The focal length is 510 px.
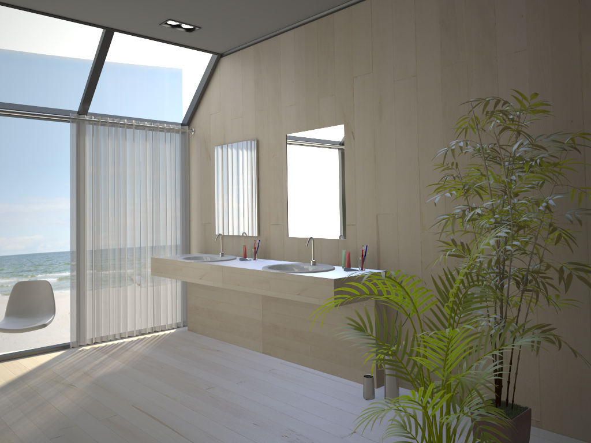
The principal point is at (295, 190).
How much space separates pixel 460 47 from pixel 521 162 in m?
1.09

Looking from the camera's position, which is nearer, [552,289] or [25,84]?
[552,289]

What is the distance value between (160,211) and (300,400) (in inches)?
103

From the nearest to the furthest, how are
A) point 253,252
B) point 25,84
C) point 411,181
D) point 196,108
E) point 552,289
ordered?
point 552,289
point 411,181
point 253,252
point 196,108
point 25,84

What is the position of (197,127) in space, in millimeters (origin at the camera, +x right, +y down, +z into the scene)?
(-1031, -662, 5354)

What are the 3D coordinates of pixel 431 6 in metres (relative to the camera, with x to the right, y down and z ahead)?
(0.88, -1.19, 3.30)

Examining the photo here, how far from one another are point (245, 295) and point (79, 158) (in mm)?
1948

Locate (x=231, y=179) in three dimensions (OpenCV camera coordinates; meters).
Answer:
(-0.61, -0.11, 4.86)

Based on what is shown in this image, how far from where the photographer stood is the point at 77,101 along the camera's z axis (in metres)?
14.2

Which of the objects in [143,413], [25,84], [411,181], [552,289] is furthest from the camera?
[25,84]

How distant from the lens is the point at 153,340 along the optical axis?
4.83 meters

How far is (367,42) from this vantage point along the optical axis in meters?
3.69

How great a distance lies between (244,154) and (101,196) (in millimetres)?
1392

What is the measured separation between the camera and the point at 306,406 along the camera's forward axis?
3131 mm

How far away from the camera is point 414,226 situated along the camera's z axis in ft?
11.1

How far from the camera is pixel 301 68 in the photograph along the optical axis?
419 centimetres

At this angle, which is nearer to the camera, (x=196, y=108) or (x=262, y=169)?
(x=262, y=169)

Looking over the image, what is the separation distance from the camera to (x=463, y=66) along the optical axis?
314 cm

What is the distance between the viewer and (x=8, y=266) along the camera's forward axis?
1322cm

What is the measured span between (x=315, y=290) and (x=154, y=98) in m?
13.0

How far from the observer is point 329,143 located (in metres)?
3.96

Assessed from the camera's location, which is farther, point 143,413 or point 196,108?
point 196,108

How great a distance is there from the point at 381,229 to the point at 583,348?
1404mm
